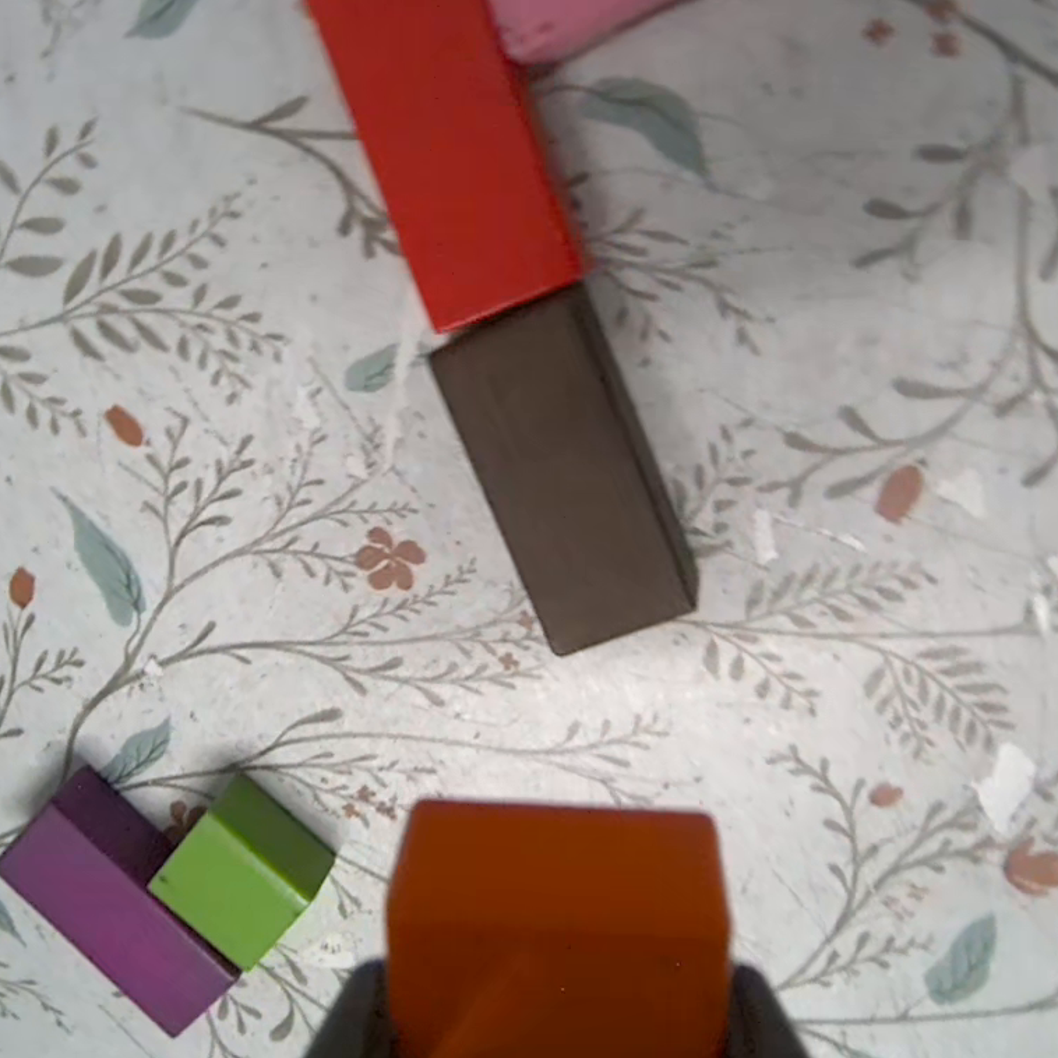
[request] Estimate how far from the lens the long orange block at (x=559, y=919) is.
[reply] Approx. 7.5 cm.
[request] Jaw opening for the dark brown block at (x=531, y=377)?
[reply] Approx. 3.1 cm.
[request] Distance, the long orange block at (x=559, y=919) to the dark brown block at (x=531, y=377)?
[reply] Approx. 10.4 cm.
